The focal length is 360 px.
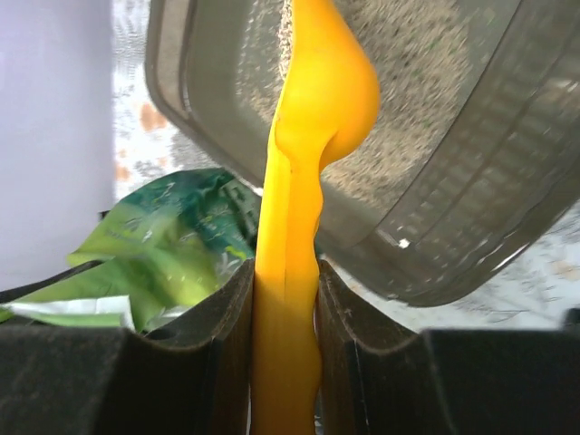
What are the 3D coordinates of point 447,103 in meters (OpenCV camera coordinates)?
(0.118, -0.089, 0.267)

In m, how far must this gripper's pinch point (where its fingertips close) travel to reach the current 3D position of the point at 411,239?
0.11

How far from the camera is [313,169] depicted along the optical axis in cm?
13.8

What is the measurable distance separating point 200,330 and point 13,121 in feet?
2.28

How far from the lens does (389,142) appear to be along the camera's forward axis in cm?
30.0

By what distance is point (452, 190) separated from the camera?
210 mm

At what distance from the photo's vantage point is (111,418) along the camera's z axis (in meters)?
0.04

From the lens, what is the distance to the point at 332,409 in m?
0.09

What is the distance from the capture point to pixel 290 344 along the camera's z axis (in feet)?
0.36

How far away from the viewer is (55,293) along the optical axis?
0.785 feet

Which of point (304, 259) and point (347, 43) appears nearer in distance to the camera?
point (304, 259)

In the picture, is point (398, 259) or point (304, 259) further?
point (398, 259)

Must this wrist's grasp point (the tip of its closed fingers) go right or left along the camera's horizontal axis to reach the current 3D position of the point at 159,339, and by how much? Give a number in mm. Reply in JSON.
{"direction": "left", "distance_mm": 24}

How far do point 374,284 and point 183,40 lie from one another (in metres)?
0.29

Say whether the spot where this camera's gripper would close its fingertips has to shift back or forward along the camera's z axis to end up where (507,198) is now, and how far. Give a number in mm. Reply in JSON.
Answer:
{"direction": "forward", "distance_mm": 42}

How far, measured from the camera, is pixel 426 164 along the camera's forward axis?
0.721 ft

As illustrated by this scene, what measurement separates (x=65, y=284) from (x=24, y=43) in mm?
522

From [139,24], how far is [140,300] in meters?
0.47

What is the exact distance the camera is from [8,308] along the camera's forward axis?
230 mm

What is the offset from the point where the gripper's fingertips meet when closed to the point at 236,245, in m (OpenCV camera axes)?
(-0.047, 0.002, 0.171)

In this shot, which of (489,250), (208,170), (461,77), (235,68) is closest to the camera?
(489,250)

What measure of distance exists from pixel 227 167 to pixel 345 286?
24.4 centimetres

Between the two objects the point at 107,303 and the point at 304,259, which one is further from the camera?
the point at 107,303

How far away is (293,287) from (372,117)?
3.35 inches

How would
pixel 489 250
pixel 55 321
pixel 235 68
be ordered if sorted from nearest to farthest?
pixel 489 250 → pixel 55 321 → pixel 235 68

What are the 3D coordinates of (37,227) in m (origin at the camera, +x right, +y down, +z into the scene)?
(-0.479, 0.012, 0.668)

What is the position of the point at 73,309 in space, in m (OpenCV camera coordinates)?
(-0.142, 0.058, 0.232)
